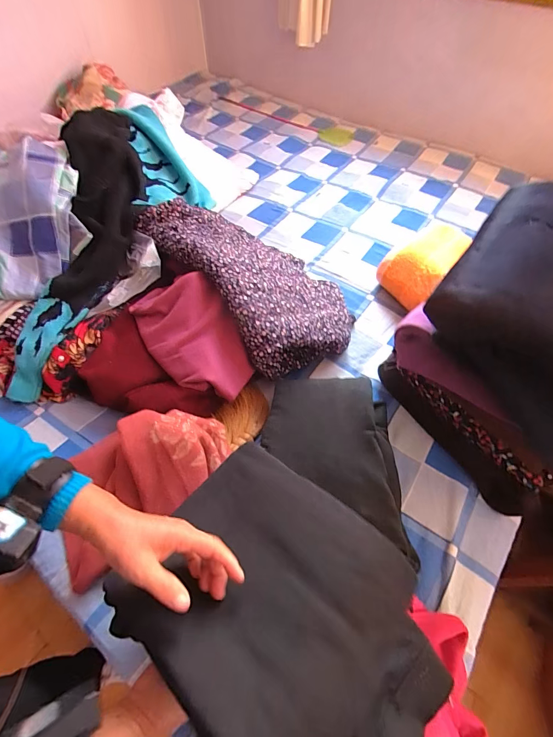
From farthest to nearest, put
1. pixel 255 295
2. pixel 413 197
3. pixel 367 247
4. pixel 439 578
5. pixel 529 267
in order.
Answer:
pixel 413 197
pixel 367 247
pixel 255 295
pixel 439 578
pixel 529 267

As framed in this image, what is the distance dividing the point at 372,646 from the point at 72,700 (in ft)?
0.869

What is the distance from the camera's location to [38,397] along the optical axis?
2.374 feet

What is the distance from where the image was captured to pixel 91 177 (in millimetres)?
810

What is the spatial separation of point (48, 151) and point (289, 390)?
30.56 inches

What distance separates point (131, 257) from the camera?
0.798 metres

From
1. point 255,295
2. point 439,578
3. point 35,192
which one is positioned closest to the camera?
point 439,578

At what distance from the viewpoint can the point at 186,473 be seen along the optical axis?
555 millimetres

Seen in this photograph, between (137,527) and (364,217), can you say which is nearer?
(137,527)

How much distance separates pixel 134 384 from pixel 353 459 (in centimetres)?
44.5

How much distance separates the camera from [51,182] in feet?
2.452

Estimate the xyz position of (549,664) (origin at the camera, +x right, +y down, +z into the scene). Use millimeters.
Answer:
(659, 713, 815)

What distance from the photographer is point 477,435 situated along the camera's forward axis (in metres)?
0.588

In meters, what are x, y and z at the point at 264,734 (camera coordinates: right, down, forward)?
(-0.009, 0.278, 0.257)

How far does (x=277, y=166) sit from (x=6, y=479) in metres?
1.334

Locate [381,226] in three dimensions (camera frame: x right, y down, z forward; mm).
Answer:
(328, -444, 1057)

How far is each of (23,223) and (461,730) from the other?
47.79 inches

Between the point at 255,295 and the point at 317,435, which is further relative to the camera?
the point at 255,295

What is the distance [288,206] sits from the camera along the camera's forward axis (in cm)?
113.9

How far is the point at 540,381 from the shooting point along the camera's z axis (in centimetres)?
44.4

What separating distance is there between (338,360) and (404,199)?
27.81 inches

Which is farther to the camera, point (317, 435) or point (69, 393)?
point (69, 393)

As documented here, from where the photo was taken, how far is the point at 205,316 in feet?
2.254
